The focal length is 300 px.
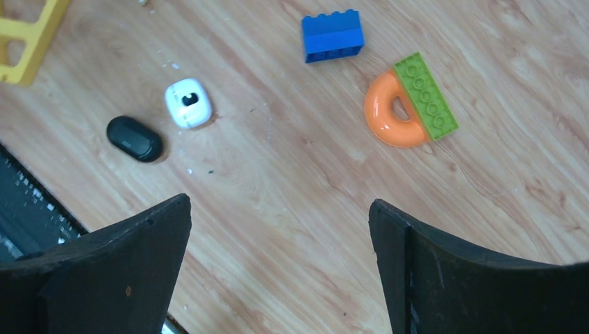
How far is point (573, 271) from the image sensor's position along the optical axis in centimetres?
4.3

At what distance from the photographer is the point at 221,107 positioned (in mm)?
354

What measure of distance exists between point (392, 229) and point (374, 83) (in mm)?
269

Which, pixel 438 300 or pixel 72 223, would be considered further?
pixel 72 223

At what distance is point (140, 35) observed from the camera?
35.2cm

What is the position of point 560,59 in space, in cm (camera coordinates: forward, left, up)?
(36.0, -32.7, 12.9)

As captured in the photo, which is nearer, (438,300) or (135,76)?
(438,300)

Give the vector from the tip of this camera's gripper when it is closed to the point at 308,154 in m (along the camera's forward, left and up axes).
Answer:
(0.207, -0.026, 0.031)

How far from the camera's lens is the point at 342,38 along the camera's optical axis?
0.324 metres

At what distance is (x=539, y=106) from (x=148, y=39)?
480 millimetres

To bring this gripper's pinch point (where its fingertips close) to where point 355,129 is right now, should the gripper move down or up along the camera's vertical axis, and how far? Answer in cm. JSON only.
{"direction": "up", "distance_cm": 6.0}

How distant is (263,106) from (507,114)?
296mm

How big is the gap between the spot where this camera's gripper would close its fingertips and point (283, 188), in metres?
0.207

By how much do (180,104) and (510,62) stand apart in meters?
0.394

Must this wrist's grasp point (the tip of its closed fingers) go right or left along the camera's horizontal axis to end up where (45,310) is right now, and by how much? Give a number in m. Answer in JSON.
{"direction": "left", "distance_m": 0.045}

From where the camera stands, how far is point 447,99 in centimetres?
35.8

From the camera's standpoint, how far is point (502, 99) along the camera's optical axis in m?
0.359

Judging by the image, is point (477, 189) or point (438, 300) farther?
point (477, 189)

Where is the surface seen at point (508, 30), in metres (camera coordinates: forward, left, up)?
(0.359, -0.264, 0.164)

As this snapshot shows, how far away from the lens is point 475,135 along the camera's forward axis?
359mm

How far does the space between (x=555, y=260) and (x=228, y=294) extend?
402mm

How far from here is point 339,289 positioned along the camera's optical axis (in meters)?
0.359

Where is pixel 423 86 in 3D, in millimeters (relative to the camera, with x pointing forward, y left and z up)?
(325, -145, 86)

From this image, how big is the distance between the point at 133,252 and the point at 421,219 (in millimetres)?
340

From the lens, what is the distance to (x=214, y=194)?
0.355 m
